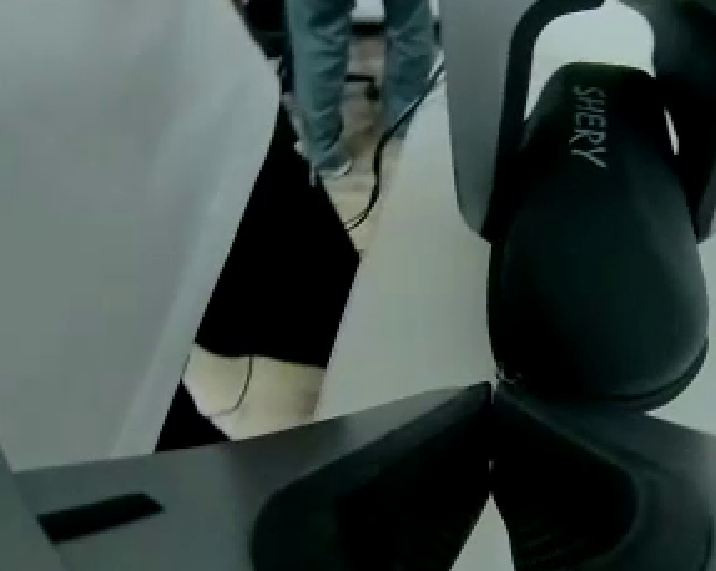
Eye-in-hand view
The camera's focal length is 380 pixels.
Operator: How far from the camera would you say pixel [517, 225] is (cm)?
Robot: It's 10.8 cm away.
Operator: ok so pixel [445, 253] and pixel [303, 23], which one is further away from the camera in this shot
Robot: Pixel [303, 23], I'd say.
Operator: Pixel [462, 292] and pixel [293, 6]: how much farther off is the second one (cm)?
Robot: Just about 72.1 cm.
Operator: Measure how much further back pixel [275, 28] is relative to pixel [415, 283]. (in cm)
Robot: Pixel [275, 28] sits 112.5 cm further back.
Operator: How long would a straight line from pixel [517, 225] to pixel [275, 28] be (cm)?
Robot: About 155.1 cm.
